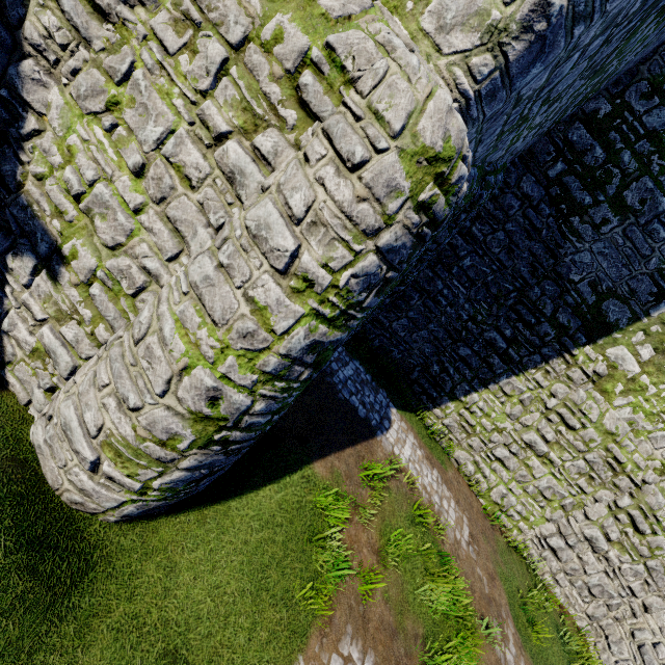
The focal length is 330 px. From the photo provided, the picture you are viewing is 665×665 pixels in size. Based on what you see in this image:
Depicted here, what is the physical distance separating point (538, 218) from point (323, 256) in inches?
381

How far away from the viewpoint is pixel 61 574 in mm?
3521

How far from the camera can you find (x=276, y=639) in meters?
4.45

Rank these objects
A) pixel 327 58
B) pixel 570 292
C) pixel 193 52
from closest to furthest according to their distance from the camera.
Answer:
pixel 327 58 → pixel 193 52 → pixel 570 292

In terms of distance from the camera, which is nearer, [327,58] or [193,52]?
[327,58]

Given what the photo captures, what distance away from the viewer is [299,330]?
10.3 ft

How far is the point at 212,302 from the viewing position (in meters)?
3.06

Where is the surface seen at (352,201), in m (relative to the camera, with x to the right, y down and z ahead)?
(0.17, -1.11, 2.80)

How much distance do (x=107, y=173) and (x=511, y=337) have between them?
36.0ft

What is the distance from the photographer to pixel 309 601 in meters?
4.89

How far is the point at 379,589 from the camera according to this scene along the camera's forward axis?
6211mm

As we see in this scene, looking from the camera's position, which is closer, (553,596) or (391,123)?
(391,123)

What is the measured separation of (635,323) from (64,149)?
533 inches

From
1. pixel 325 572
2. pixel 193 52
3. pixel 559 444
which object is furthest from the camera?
pixel 559 444

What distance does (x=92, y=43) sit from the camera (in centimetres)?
344

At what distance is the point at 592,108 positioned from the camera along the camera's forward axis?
29.5ft

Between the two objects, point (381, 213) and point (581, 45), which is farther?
point (581, 45)

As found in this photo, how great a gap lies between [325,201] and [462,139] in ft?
4.13

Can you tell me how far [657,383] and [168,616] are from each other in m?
13.4

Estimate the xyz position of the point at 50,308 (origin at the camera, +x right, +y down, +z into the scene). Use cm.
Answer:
(-330, -29, 389)

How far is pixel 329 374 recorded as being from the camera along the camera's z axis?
8.40 m

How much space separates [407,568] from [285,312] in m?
6.79

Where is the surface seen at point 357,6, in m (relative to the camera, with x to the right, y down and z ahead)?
(0.22, -2.83, 2.89)
